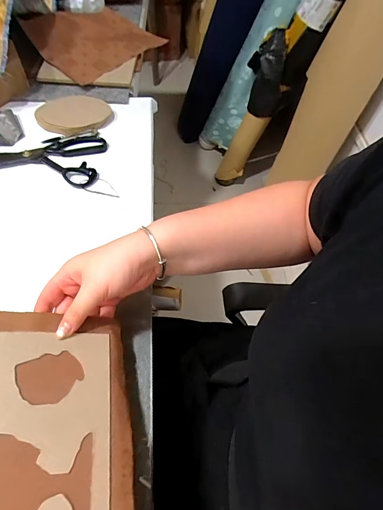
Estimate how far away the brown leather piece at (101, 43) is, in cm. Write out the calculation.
Opposite edges: (40, 55), (164, 38)
True size ≈ 28.4 cm
Size in the image = √((164 - 40)² + (55 - 38)²) = 125 px
Focal length ≈ 320 px
Depth = focal length · true size / size in the image = 320 · 28.4 / 125 = 72.7 cm
